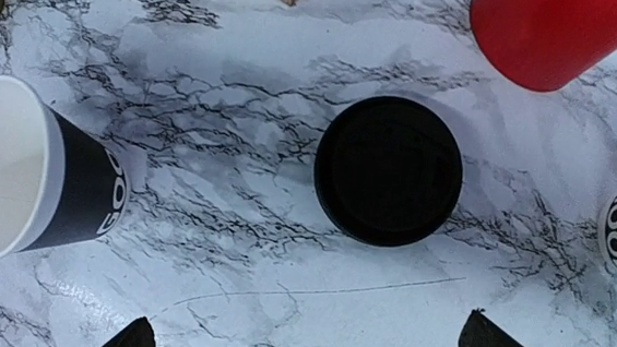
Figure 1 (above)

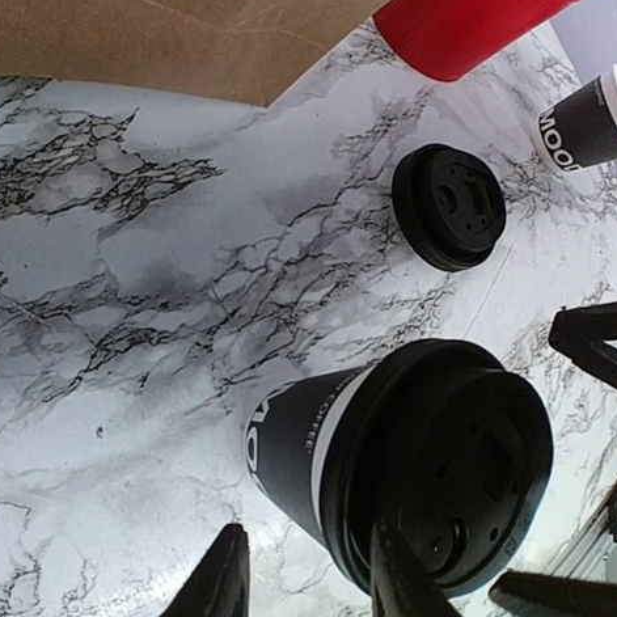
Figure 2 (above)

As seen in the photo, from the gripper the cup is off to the right.
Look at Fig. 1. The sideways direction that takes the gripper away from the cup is right.
